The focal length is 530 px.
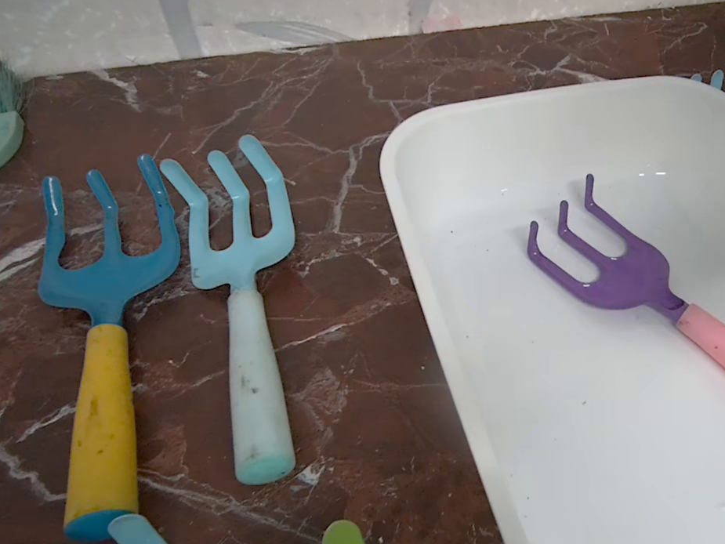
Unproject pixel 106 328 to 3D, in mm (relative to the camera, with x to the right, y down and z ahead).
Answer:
(-124, 29, 317)

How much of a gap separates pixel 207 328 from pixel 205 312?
10 mm

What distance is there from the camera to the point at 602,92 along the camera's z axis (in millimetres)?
320

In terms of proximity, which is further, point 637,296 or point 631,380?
point 637,296

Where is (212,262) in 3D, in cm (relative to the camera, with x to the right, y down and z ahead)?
(-8.3, -0.4, 35.4)

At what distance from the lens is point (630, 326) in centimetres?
29.1

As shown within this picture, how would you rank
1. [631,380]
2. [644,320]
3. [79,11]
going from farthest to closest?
[79,11], [644,320], [631,380]

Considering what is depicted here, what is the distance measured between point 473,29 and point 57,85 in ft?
1.11

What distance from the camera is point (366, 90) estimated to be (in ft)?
1.52

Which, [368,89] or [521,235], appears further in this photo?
[368,89]

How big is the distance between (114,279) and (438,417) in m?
0.20

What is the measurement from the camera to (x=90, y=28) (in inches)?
20.19

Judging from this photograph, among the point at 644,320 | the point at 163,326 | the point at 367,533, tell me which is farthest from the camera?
the point at 163,326

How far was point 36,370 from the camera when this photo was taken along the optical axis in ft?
1.07

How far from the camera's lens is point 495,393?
0.28m

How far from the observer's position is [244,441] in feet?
0.85

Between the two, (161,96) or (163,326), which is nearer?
(163,326)

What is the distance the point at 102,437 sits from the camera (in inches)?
10.70

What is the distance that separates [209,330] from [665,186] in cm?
31.8

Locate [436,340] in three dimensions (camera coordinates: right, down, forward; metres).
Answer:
(0.032, 0.027, 0.223)

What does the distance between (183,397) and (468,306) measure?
0.16m

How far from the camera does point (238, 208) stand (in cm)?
38.1

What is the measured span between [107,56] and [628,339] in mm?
474
